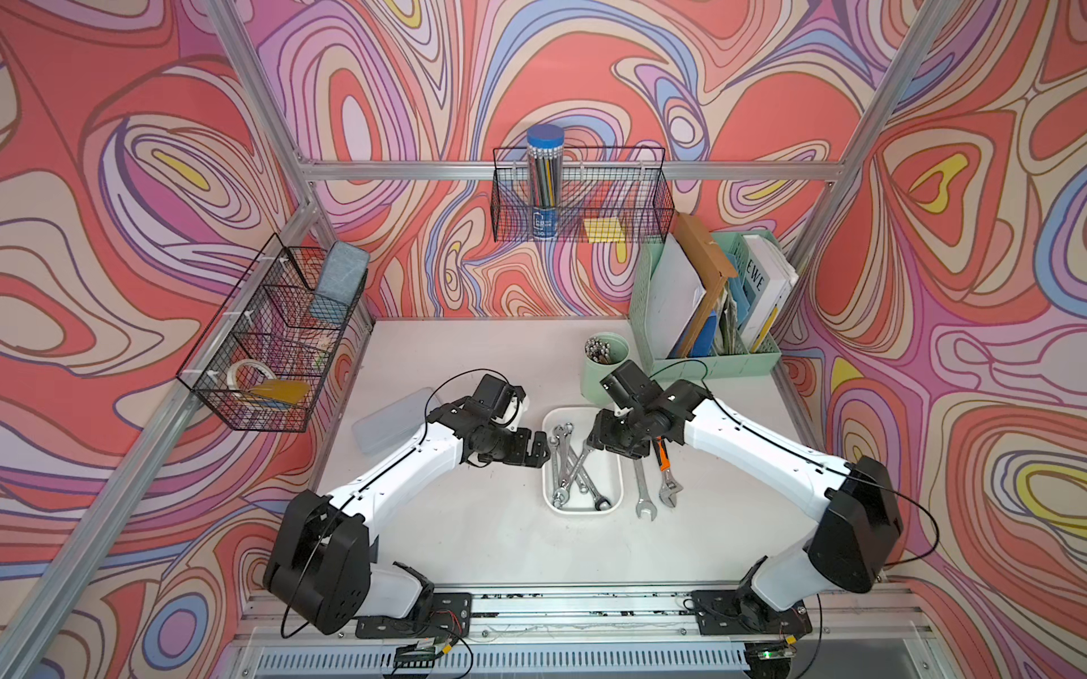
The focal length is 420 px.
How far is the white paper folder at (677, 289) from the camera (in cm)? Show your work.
Physical span ≈ 23.3 cm
Edge pixels: (677, 239), (677, 339)
Span in the image = 339 - 239 = 100 px
Depth = focal length * physical span / span in the image = 420 * 23.3 / 100 = 97.9 cm
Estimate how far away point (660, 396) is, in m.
0.609
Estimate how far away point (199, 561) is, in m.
0.650
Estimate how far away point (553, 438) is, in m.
0.971
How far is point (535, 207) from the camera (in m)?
0.817
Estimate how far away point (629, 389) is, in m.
0.638
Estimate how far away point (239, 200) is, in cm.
75.3
